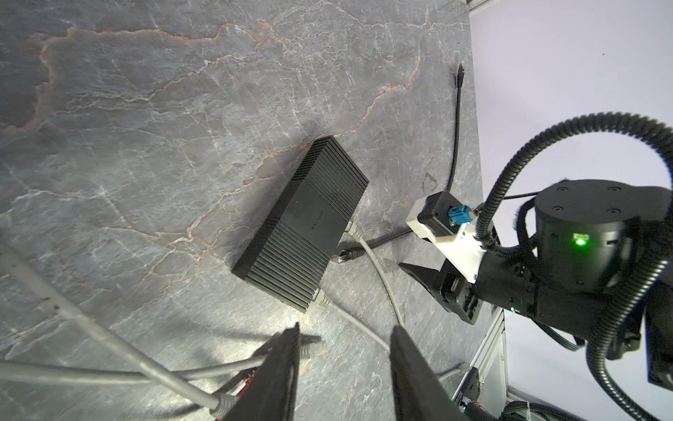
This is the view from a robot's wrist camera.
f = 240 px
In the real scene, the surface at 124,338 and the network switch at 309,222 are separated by 14.3 cm, point to point.
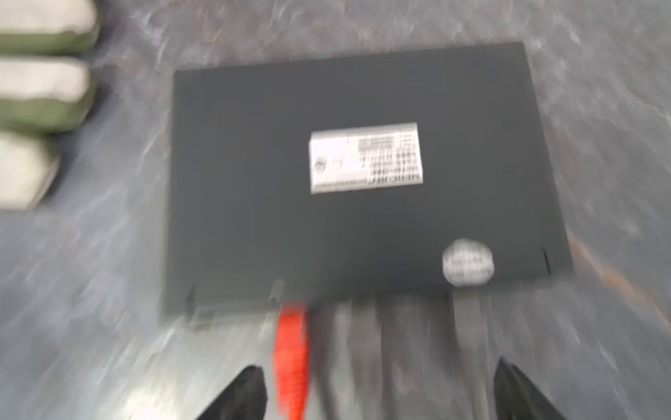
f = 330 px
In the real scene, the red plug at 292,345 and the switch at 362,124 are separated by 9.1 cm, point to point.
